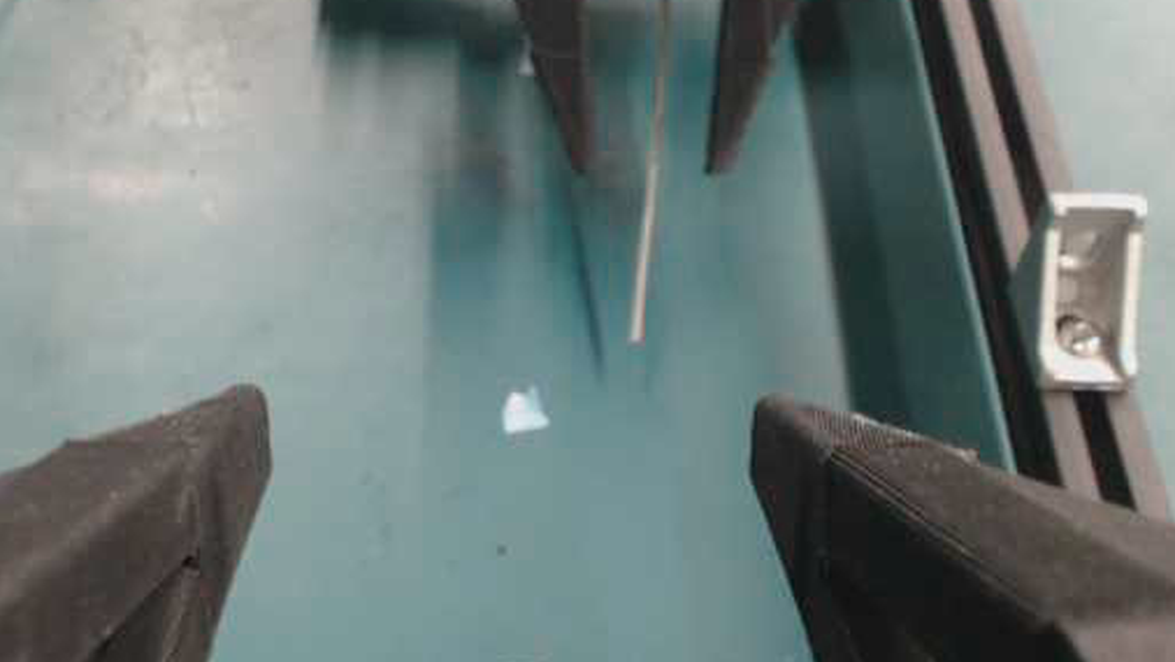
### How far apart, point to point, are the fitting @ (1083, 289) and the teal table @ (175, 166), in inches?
8.6 inches

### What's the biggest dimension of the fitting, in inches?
1.5 inches

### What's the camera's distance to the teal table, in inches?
14.8 inches

